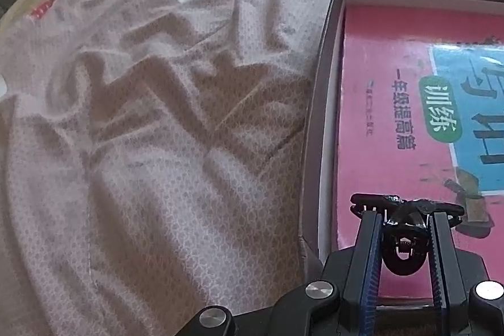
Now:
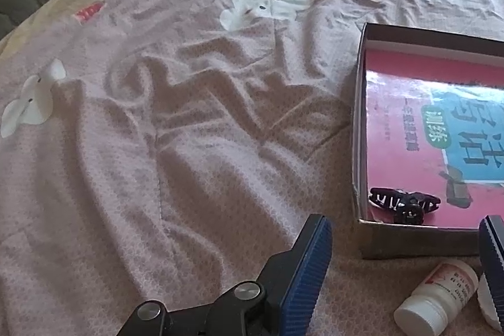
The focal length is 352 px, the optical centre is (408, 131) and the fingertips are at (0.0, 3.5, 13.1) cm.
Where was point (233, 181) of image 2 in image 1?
[155, 221]
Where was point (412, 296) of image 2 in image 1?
out of view
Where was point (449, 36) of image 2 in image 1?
out of view
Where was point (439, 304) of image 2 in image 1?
out of view
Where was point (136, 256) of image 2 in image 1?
[64, 322]
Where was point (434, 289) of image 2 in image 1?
out of view
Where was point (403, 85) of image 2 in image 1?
[394, 50]
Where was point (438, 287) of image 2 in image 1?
out of view
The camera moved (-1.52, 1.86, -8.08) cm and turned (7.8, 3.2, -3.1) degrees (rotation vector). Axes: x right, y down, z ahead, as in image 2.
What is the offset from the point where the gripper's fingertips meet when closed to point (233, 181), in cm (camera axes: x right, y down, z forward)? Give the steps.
In image 1: (155, 221)
Lens distortion: too large to triangulate
Depth: about 19.4 cm
Right of the camera: about -10.6 cm
Down from the camera: about 3.1 cm
Offset = (right, down, depth) - fingertips = (-10.6, 3.1, 19.4) - (0.0, 3.5, 13.1) = (-10.6, -0.4, 6.3) cm
Would the fingertips close on that exact spot? no
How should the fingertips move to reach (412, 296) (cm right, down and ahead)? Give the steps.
In image 1: out of view, so can't triangulate
Depth: about 16.5 cm
Right of the camera: about 0.2 cm
Down from the camera: about 8.4 cm
Offset = (right, down, depth) - fingertips = (0.2, 8.4, 16.5) - (0.0, 3.5, 13.1) = (0.2, 4.9, 3.4) cm
Would the fingertips close on that exact spot? no
